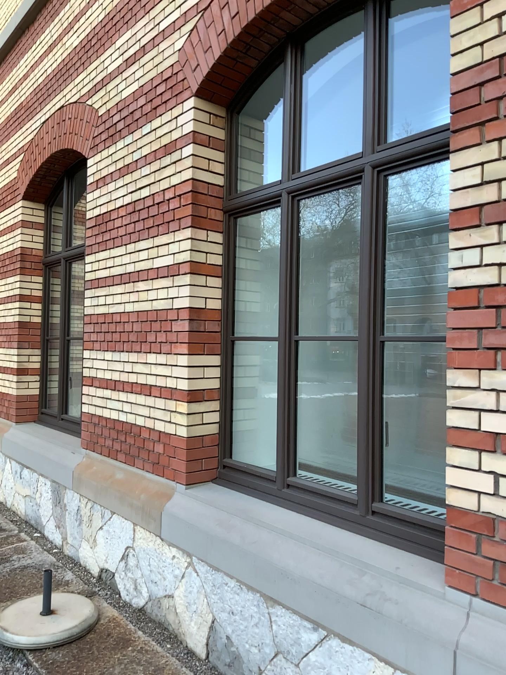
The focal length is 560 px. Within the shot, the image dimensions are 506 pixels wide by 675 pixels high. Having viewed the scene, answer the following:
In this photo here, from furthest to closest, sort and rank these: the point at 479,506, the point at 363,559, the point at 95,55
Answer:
the point at 95,55 → the point at 363,559 → the point at 479,506

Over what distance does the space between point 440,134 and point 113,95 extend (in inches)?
113

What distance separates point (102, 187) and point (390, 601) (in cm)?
363

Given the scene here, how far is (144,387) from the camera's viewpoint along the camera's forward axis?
3727mm

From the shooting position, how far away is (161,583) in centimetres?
329

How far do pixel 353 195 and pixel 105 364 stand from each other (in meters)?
2.33

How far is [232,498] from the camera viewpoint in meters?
3.10

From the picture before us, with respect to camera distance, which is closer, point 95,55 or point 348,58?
point 348,58

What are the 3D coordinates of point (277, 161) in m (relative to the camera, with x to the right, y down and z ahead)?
(0.16, -1.12, 3.70)

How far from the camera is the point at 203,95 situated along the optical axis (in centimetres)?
342

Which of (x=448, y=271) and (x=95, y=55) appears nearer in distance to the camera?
(x=448, y=271)

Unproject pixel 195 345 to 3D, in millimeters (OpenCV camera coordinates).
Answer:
(-343, 92, 3357)

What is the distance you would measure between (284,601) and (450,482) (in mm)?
996

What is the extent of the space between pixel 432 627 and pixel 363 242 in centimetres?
159

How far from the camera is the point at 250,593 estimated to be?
2.70 m

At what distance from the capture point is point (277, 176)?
3.69 m

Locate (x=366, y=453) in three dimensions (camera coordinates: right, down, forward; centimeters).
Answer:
(52, 57, 256)

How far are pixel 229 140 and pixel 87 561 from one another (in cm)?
315

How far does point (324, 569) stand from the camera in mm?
2336

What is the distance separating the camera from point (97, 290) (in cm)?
449

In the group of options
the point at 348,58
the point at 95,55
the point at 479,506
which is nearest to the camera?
the point at 479,506

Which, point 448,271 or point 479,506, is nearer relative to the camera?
point 479,506

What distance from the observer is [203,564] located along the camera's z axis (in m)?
3.01
